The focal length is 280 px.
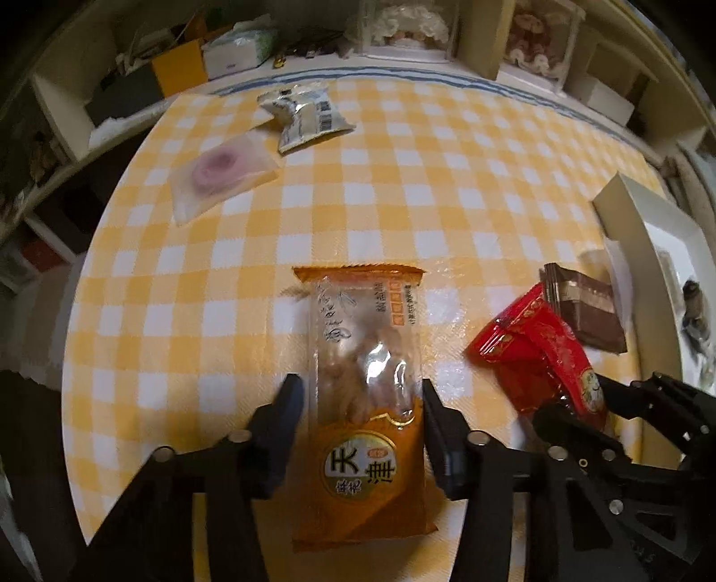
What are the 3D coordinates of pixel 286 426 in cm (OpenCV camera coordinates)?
(-2.5, 4.2, 9.1)

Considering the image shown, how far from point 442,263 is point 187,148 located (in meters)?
0.21

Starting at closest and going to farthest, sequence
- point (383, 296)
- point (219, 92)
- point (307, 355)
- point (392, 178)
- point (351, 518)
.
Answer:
point (351, 518) < point (383, 296) < point (307, 355) < point (392, 178) < point (219, 92)

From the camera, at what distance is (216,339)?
13.4cm

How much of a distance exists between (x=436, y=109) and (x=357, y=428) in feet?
0.84

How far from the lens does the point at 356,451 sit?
91mm

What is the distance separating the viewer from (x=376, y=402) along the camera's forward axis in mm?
97

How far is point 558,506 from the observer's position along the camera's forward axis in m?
0.04

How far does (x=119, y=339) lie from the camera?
12.3 cm

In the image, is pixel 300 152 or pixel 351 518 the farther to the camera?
pixel 300 152

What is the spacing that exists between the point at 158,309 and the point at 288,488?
4.74 inches

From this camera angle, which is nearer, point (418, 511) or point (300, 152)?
point (418, 511)

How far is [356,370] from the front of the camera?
0.10m

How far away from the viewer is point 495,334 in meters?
0.14

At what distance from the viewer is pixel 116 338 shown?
12.3cm

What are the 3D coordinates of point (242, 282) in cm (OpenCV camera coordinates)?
(-6.3, -1.4, 14.6)

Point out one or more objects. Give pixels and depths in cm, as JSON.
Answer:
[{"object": "pink-centred pouch", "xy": [224, 173], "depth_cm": 16.5}, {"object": "yellow checked table", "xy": [403, 188], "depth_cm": 17.4}, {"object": "red pack", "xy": [542, 354], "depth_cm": 12.2}, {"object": "orange snack pack", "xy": [365, 385], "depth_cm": 9.9}, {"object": "silver pack", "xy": [304, 114], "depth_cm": 18.2}]

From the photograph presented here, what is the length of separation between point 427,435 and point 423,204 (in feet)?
0.45
